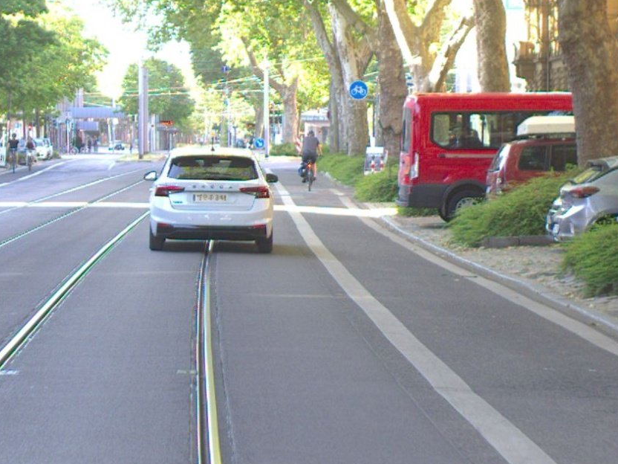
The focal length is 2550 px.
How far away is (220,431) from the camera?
1369cm

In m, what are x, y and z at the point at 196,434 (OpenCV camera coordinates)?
(-0.59, 1.05, 13.32)

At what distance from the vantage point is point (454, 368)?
1801 cm

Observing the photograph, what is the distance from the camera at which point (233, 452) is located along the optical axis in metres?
12.7

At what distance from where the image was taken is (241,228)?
112ft

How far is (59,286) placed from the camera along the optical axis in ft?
85.3

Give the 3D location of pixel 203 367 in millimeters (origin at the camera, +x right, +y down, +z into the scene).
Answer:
(-718, 912, 17234)

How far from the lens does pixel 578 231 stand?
33913mm

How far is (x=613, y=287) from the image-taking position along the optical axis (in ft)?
89.4

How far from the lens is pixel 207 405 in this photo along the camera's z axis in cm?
1493

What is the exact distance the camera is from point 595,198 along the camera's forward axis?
33.6 metres
